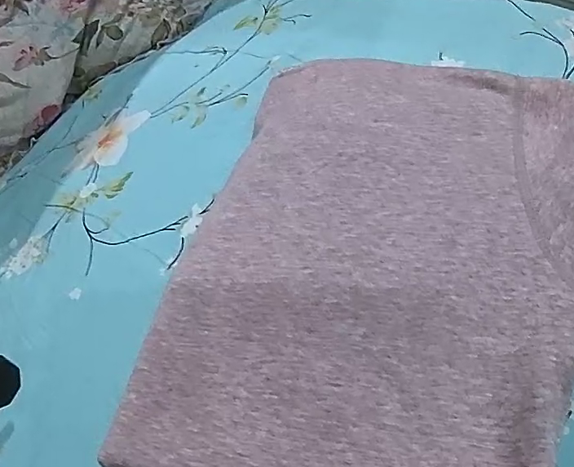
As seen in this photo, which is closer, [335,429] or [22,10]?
[335,429]

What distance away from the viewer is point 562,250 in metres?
0.21

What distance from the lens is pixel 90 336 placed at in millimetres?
324

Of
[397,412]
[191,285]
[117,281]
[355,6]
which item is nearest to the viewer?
[397,412]

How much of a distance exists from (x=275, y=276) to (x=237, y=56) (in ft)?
1.08

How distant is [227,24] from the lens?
1.853 ft

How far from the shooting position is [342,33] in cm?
46.2

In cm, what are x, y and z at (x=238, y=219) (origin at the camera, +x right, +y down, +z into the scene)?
(-2.8, -0.9, 29.2)

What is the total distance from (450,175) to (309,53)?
0.25 m

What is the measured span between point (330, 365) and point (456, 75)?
224 mm

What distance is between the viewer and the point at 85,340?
323 mm

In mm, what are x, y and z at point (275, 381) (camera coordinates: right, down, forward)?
(-6, 67, 224)

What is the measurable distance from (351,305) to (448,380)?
5.8 centimetres

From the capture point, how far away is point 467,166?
26.7cm

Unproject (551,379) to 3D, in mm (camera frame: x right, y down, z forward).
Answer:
(107, 54, 176)

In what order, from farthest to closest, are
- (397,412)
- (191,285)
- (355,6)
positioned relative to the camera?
(355,6) → (191,285) → (397,412)

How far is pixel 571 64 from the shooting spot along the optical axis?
347mm

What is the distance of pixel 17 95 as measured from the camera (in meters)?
0.55

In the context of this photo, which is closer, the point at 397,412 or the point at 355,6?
the point at 397,412

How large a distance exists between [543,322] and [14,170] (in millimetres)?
587

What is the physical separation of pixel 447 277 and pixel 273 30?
385 millimetres

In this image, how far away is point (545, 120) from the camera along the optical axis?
0.906 feet

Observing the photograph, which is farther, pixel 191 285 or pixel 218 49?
pixel 218 49
